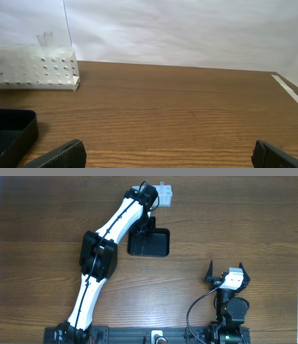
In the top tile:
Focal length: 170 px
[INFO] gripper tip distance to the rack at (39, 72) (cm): 43.4
